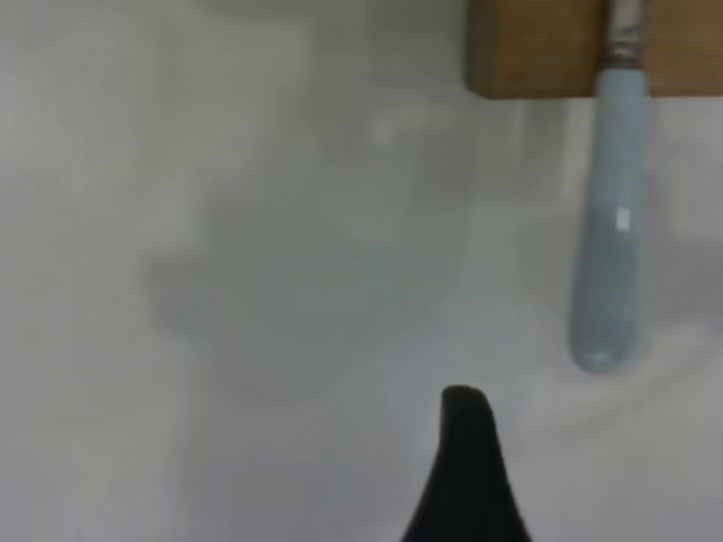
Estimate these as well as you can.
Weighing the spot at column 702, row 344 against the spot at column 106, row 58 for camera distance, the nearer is the spot at column 106, row 58.
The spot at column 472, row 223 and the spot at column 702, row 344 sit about 7.7cm from each other.
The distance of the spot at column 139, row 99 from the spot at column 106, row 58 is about 1.2cm.
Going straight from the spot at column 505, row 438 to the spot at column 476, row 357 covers 2.9cm.
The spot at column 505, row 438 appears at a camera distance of 20.9cm.
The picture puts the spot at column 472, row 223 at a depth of 18.8cm.
